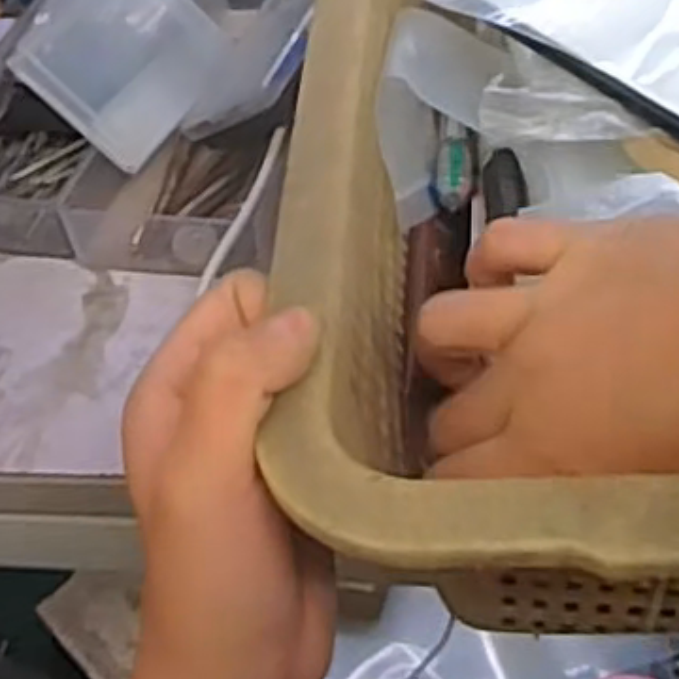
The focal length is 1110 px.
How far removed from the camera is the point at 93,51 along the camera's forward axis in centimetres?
44.4

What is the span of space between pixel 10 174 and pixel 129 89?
6.3 cm

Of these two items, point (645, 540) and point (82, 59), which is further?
point (82, 59)

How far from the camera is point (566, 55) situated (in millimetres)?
345

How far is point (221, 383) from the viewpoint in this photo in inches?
9.02

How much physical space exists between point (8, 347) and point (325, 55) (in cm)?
16.3

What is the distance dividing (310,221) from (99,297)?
0.164 m

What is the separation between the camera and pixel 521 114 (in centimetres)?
34.8

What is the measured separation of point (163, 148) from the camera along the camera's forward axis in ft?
1.481

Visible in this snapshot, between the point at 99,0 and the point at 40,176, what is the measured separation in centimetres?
8.2

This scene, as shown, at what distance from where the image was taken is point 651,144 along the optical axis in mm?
323

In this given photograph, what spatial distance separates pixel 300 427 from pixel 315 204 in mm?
68

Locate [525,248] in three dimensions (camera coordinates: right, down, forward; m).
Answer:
(0.043, -0.022, 0.256)

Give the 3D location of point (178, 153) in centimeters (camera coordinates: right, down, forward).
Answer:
(-6.6, -7.7, 45.3)

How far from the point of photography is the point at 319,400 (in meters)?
0.236

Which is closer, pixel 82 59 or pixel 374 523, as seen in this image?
pixel 374 523

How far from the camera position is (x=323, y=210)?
0.900ft

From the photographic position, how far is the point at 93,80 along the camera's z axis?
438 millimetres

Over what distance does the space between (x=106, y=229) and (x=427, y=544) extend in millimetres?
257

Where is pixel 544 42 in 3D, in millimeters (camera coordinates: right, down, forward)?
(66, -97, 352)

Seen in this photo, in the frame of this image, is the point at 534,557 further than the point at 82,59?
No
